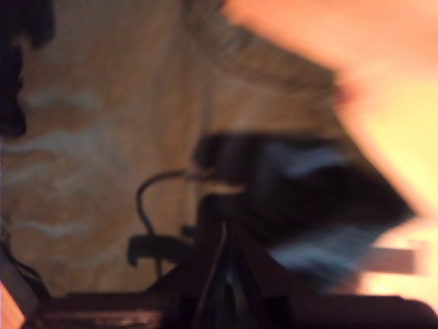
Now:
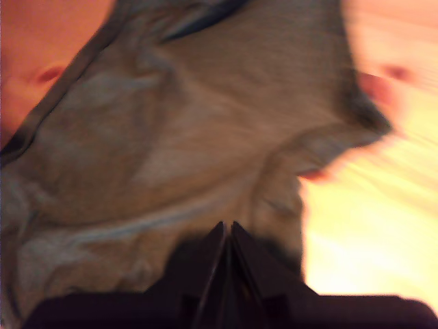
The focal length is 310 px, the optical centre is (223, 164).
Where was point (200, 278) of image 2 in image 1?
on the gripper
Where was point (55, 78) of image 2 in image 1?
out of view
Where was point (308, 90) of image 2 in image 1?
[251, 82]
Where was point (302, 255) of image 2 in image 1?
hidden
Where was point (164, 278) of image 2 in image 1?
on the gripper
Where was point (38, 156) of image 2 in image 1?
out of view
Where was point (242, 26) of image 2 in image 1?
out of view
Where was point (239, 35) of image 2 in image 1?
out of view
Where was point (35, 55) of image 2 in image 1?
out of view
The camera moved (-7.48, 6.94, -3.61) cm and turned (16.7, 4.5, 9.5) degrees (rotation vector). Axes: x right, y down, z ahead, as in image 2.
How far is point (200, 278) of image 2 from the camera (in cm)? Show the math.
Same point in image 1: it moves with the camera, so can't triangulate
Estimated depth: about 8.5 cm
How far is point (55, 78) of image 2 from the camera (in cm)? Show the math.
Same point in image 1: out of view, so can't triangulate
Estimated depth: about 33.1 cm
